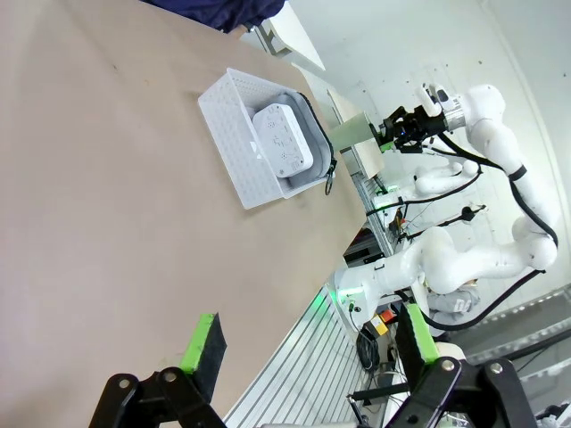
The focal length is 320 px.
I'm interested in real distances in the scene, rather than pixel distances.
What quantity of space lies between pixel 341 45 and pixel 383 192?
6.136ft

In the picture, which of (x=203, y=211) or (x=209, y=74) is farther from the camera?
(x=209, y=74)

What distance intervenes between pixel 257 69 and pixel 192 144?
0.401 metres

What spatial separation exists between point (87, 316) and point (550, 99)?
3.956 m

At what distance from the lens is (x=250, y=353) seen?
38.5 cm

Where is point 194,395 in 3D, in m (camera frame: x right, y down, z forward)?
(-0.027, 0.052, 0.083)

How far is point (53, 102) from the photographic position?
9.92 inches

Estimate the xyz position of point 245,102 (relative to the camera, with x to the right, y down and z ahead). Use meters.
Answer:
(-0.076, -0.223, 0.589)

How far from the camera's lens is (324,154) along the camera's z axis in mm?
620

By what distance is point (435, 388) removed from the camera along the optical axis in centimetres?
7.7

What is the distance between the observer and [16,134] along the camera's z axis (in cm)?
20.9

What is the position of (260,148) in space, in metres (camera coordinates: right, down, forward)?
(-0.035, -0.098, 0.442)

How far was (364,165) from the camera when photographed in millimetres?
2206

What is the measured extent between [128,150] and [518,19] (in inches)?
154.44

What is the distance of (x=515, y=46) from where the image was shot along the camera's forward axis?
247.7cm

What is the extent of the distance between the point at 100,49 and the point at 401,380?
117.4 centimetres

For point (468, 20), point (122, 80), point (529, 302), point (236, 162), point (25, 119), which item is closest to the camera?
point (25, 119)

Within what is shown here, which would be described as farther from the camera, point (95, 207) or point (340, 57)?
point (340, 57)

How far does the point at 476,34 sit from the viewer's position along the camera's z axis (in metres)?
2.648

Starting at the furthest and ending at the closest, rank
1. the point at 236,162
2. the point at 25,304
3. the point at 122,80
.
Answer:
the point at 236,162 > the point at 122,80 > the point at 25,304

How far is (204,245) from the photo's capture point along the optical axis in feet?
1.275

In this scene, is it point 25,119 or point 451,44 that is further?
point 451,44

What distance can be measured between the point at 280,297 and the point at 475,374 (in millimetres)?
418
